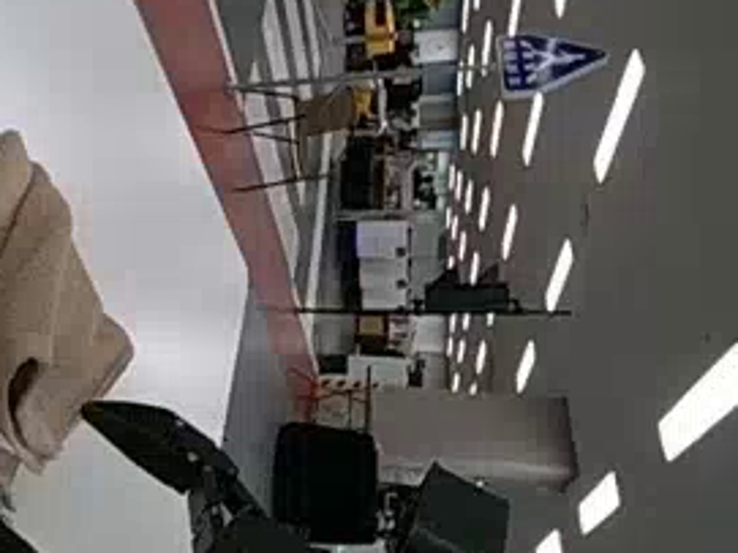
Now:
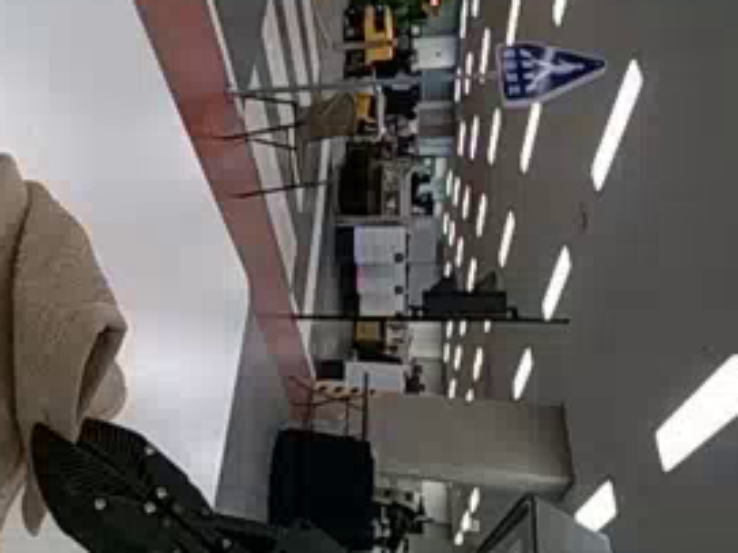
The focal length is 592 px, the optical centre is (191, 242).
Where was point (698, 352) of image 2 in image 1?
[700, 341]
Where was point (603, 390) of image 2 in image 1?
[606, 382]
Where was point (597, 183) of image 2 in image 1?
[600, 176]
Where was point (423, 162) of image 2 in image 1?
[425, 156]
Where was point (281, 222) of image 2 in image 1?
[283, 216]
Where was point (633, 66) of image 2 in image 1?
[634, 57]
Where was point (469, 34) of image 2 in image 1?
[471, 26]
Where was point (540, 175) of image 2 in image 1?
[542, 168]
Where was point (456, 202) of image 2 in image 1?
[458, 196]
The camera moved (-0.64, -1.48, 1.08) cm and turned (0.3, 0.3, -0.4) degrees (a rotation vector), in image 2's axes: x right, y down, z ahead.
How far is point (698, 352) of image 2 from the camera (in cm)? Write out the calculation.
Same point in image 1: (700, 341)
Lens distortion: too large to triangulate
Depth ≈ 358.0 cm
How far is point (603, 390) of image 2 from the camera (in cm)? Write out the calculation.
Same point in image 1: (606, 382)
Lens distortion: small
With the camera's turn undone = (606, 382) rotated by (-0.3, -0.3, 0.4) degrees = (601, 388)
Disparity in x = 601 − 603 = -2 px, too small to triangulate
Depth ≈ 489.0 cm
